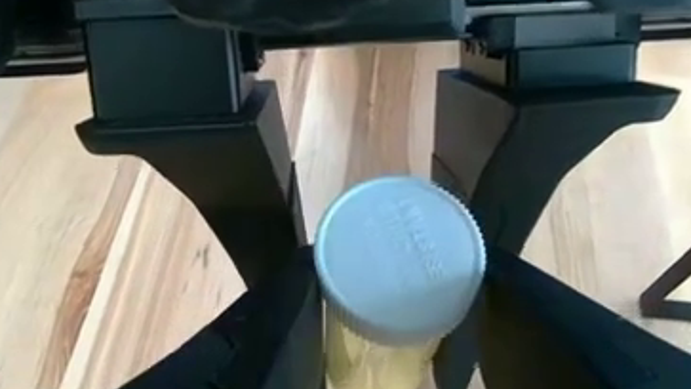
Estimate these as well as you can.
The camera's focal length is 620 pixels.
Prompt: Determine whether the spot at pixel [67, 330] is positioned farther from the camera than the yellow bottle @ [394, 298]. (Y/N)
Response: Y.

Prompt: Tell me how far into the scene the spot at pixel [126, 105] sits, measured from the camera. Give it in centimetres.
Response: Approximately 9.8 cm.

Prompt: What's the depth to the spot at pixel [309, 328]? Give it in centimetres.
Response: 8.4 cm, roughly.

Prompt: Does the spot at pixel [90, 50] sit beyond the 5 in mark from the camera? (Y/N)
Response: N.

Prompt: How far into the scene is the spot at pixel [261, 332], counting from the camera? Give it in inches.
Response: Approximately 2.9 in.

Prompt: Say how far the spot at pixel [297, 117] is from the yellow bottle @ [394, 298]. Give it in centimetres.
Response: About 30.1 cm, straight-line.

